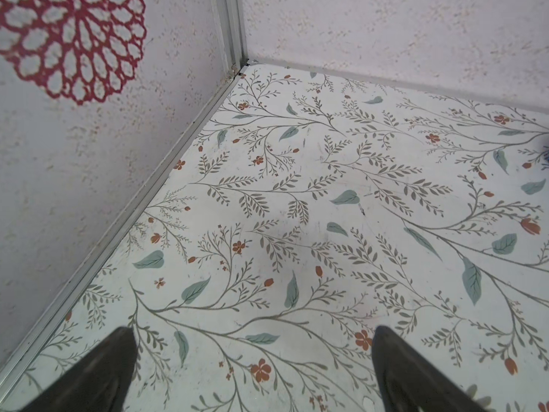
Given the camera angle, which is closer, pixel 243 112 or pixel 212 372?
pixel 212 372

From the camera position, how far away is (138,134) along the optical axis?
12.96 inches

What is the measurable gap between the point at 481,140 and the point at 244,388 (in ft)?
1.16

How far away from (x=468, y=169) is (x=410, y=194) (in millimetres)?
74

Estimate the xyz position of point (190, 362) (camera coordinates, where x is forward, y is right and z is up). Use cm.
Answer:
(21.6, -7.3, -12.7)

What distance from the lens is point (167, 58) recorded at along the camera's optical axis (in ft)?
1.11

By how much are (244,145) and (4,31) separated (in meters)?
0.24

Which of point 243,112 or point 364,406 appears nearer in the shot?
point 364,406

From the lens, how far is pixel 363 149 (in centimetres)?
31.5

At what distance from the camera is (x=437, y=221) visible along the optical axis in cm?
26.3

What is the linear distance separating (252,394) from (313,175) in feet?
0.69

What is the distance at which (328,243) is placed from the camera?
0.26 m

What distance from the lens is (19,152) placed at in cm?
21.8

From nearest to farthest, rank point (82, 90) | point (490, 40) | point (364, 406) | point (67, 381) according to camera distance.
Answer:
point (67, 381)
point (364, 406)
point (82, 90)
point (490, 40)

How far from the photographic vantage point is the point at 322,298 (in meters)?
0.23

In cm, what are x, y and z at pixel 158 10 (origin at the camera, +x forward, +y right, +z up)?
(30.4, -14.9, 23.4)

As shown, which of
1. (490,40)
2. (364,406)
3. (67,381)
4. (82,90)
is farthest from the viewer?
(490,40)

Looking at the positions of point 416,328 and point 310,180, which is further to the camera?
point 310,180

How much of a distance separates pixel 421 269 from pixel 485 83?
0.29 metres

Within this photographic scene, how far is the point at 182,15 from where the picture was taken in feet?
1.12

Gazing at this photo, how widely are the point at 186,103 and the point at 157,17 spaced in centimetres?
11.3

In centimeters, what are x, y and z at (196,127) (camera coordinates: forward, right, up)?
(38.0, -12.3, 11.5)

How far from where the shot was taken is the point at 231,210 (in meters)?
0.29
